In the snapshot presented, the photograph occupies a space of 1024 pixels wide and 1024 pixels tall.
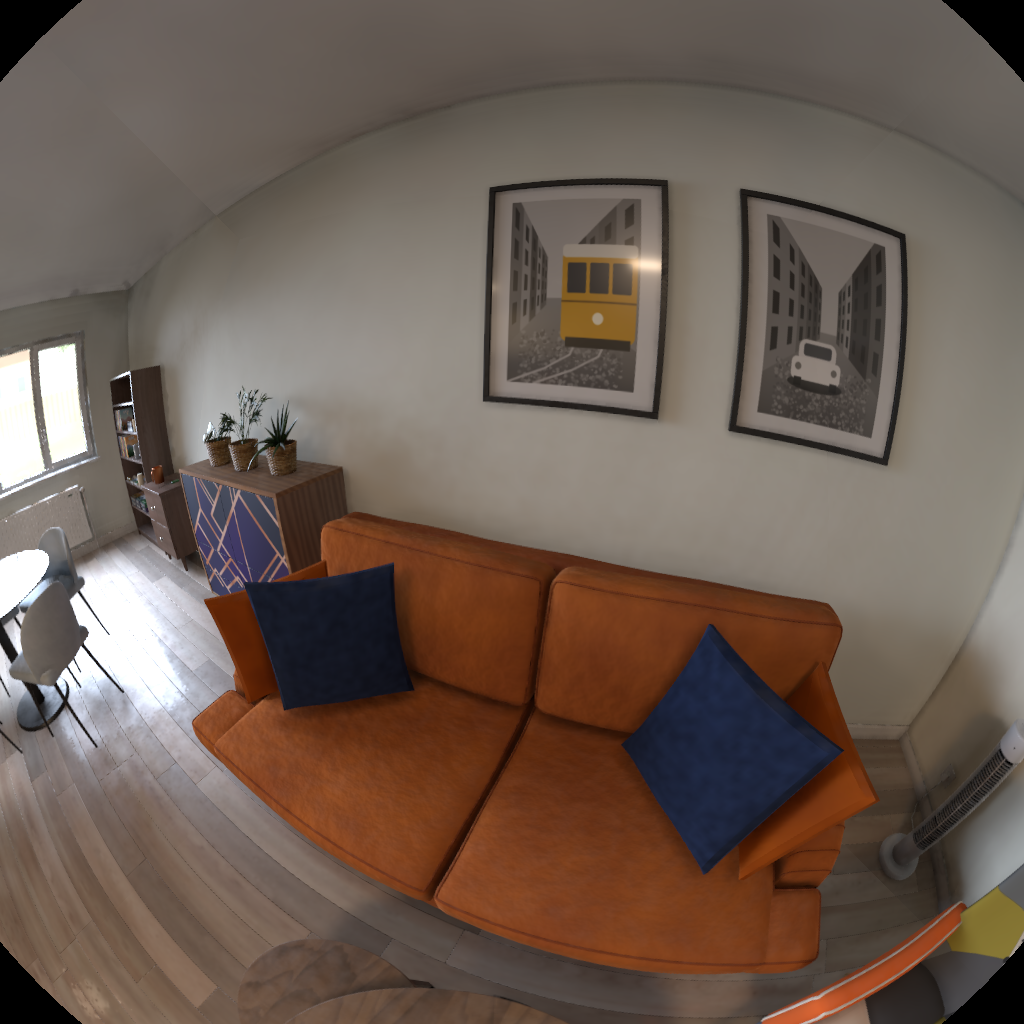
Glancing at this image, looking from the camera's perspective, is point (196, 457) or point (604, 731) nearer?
point (604, 731)

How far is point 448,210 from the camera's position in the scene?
1.212 m

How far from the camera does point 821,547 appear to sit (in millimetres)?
1142

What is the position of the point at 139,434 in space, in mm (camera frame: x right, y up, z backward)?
(-3079, 641, -2278)

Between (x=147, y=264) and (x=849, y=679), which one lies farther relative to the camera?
(x=147, y=264)

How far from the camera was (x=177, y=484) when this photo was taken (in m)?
2.354

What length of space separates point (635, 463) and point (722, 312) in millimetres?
590

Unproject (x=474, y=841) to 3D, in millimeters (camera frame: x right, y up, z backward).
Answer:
(-92, -807, -753)

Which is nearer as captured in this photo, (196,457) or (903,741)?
(903,741)

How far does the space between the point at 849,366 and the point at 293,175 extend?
2.593 m

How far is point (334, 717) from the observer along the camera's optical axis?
1055 mm

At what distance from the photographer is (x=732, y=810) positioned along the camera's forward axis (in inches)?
22.86

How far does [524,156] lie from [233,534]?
2.116 metres

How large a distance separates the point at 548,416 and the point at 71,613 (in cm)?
238.1

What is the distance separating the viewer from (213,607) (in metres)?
0.915

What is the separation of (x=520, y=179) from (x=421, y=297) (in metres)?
0.593

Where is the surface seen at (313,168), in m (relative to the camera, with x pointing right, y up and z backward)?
(-0.983, 1.700, -1.305)

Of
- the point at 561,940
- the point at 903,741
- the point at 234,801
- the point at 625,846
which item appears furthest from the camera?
the point at 903,741

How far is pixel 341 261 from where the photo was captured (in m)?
1.442

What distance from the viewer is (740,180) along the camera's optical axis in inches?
32.66

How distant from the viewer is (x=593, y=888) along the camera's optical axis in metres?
0.616

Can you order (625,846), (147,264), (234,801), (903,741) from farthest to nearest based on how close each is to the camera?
(147,264), (903,741), (234,801), (625,846)

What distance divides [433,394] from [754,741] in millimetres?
1509
